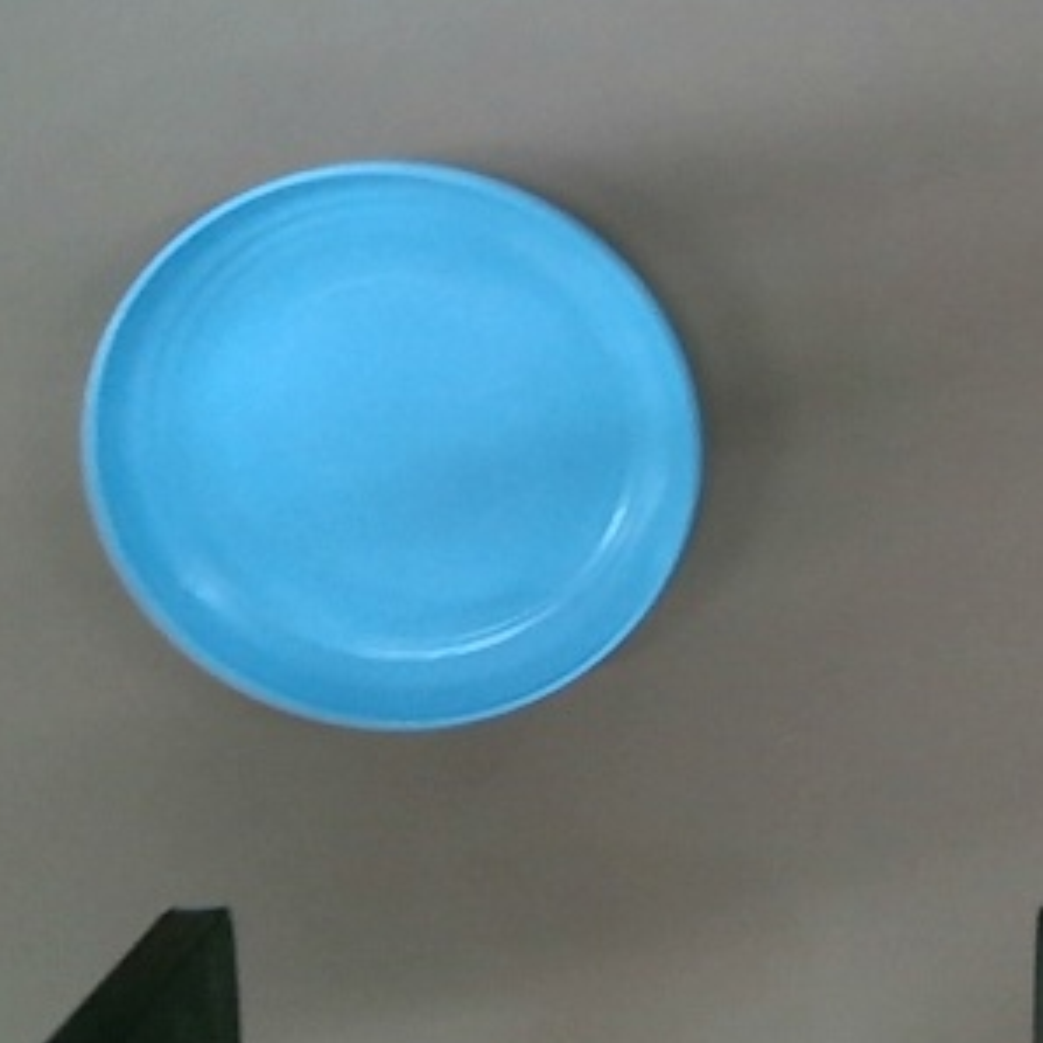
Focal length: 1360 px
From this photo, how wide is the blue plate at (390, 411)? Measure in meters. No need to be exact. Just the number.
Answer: 0.20
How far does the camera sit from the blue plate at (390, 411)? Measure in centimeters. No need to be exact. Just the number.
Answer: 46
